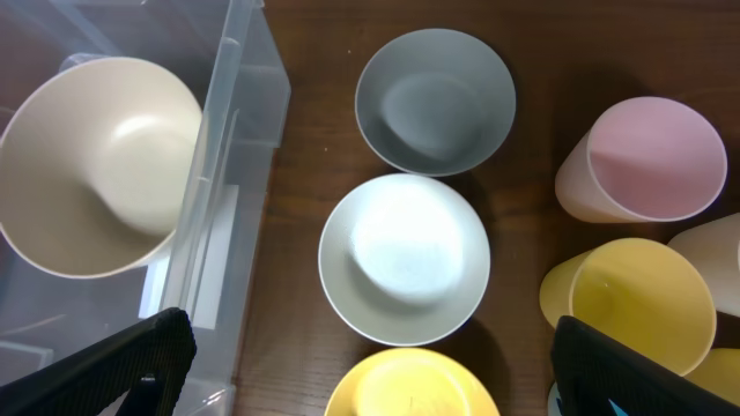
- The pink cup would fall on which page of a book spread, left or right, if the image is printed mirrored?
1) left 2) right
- 1
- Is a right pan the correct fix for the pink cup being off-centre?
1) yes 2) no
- 1
